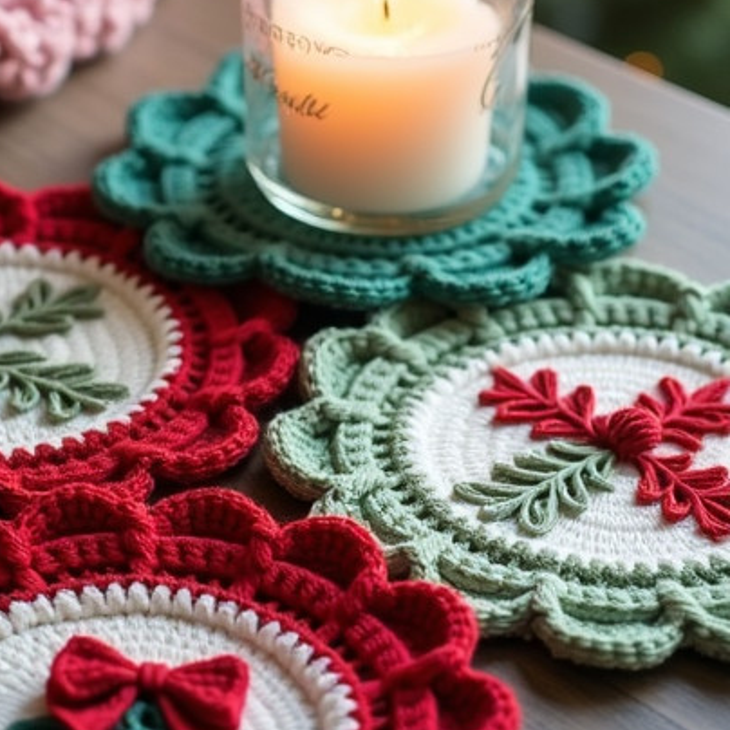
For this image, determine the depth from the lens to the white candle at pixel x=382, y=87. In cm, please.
71.5 cm
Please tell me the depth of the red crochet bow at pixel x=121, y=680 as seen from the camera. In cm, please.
58.6 cm
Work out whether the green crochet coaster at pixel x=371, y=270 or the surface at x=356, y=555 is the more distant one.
the green crochet coaster at pixel x=371, y=270
